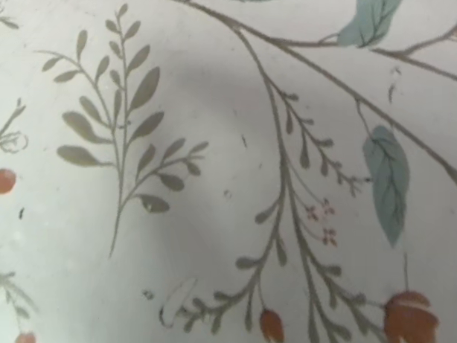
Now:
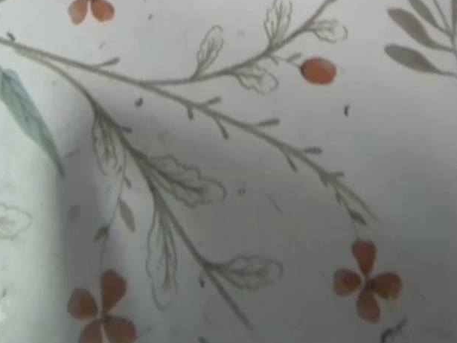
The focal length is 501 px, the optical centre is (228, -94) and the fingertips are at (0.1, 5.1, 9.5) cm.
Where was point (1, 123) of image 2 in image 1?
out of view
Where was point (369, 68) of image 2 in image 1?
[43, 170]
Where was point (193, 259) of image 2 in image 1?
out of view
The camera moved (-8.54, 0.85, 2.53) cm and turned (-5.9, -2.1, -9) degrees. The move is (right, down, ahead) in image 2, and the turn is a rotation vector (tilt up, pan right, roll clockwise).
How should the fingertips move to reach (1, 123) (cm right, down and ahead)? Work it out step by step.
In image 1: out of view, so can't triangulate
Depth: about 11.9 cm
Right of the camera: about -5.4 cm
Down from the camera: about 4.8 cm
Offset = (right, down, depth) - fingertips = (-5.4, 4.8, 11.9) - (0.1, 5.1, 9.5) = (-5.5, -0.3, 2.4) cm
Between the fingers? no
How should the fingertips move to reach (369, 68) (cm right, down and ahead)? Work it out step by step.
In image 1: (43, 170)
Lens distortion: small
With the camera's turn undone = (43, 170) rotated by (5.9, 2.1, 9) degrees = (38, 76)
Disparity in x = 38 - 369 = -331 px
Pixels from centre = 38 - 228 = -190 px
Depth = (focal length * move right - pixels from centre * move ahead) / disparity = (501 * (-8.54) - (-190) * 2.53) / (-331) = (-4278.54 - (-480.7)) / (-331) = -3797.84 / (-331) = 11.5 cm
Right of the camera: about 3.2 cm
Down from the camera: about 3.5 cm
Offset = (right, down, depth) - fingertips = (3.2, 3.5, 11.5) - (0.1, 5.1, 9.5) = (3.1, -1.6, 2.0) cm
Between the fingers? no
